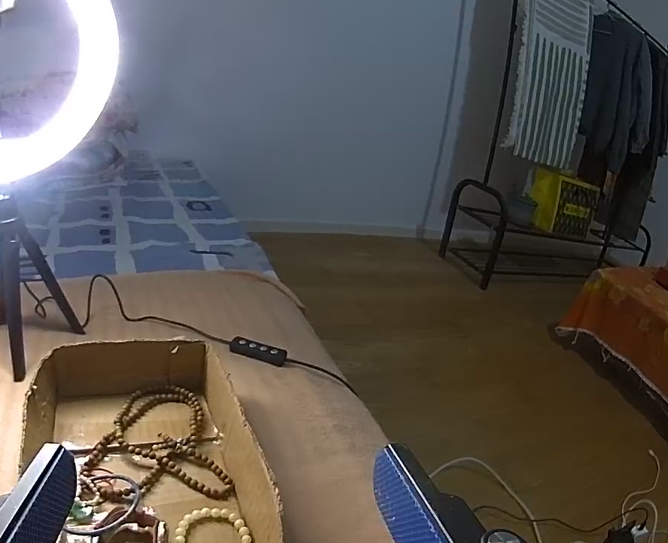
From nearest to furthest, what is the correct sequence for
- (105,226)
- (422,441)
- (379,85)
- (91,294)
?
(91,294), (105,226), (422,441), (379,85)

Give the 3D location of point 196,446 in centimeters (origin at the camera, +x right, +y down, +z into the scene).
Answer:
(-12.0, 15.8, 38.2)

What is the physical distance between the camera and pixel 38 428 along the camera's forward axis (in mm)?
311

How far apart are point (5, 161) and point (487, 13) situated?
221.5 centimetres

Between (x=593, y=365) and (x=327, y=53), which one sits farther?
(x=327, y=53)

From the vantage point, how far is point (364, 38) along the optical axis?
1.751m

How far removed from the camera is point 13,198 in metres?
0.404

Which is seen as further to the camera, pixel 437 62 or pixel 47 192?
pixel 437 62

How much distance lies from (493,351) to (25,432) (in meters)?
1.330

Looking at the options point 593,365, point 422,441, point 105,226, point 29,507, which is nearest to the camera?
point 29,507

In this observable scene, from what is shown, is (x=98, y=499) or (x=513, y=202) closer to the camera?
(x=98, y=499)

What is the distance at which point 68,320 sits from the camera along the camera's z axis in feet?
1.652

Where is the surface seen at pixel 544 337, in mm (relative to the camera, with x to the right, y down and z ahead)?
(763, 207, 1532)

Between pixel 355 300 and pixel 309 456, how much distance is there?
3.660ft

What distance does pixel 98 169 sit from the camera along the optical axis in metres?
1.120

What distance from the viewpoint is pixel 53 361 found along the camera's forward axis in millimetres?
374

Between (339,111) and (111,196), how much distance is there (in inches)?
42.28

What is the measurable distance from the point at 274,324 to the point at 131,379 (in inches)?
9.53

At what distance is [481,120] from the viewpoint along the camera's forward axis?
214.1 cm

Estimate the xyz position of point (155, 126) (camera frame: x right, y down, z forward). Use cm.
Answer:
(-62.8, -54.9, 156.2)

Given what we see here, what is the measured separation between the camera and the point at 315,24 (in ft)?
5.412

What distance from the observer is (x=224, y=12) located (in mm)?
1489

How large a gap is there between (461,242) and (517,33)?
1.051 m
